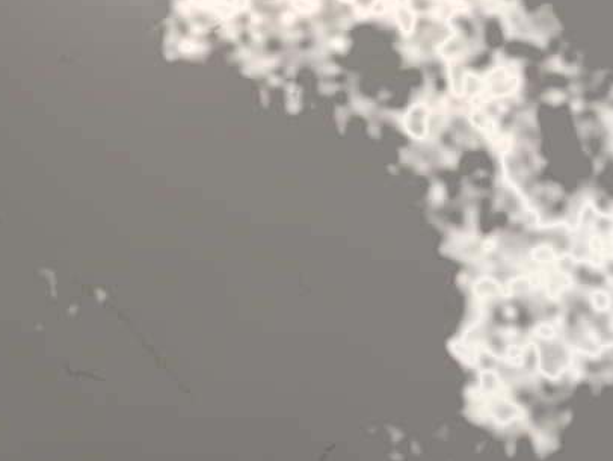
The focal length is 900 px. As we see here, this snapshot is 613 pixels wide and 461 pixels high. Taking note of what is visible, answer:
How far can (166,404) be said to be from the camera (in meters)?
0.161

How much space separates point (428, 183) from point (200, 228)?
0.145ft

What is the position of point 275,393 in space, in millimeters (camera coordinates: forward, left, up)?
(163, 6, -30)

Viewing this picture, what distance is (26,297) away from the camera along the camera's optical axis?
163 millimetres

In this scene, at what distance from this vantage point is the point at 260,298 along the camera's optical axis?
6.52 inches

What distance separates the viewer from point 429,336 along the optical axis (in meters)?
0.167

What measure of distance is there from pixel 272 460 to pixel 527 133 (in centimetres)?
7.9

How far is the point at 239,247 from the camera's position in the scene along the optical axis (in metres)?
0.167

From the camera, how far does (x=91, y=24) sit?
0.567ft

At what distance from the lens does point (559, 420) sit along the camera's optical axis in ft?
0.543

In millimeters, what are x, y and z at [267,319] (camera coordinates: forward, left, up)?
(165, 7, -16)

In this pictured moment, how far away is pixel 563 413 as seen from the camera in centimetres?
16.6

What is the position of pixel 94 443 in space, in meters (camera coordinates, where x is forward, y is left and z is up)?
(0.159, 0.038, -0.038)

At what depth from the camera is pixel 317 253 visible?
168 mm
